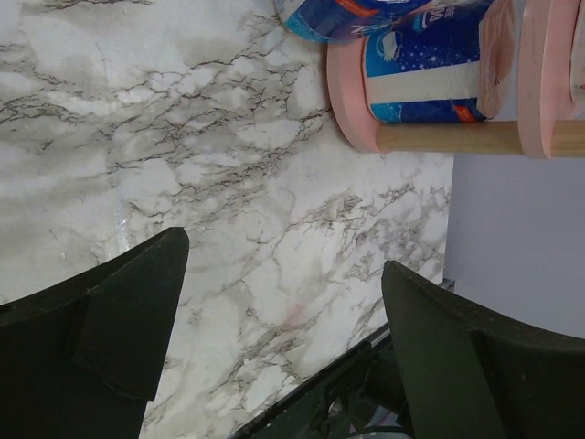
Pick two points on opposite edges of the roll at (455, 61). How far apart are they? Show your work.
Physical span ~ 13.9 cm
Endpoints: (364, 61), (512, 61)
Span in pixels = 512 - 364 = 148 px
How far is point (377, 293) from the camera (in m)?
0.53
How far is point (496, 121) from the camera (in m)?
0.33
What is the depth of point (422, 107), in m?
0.34
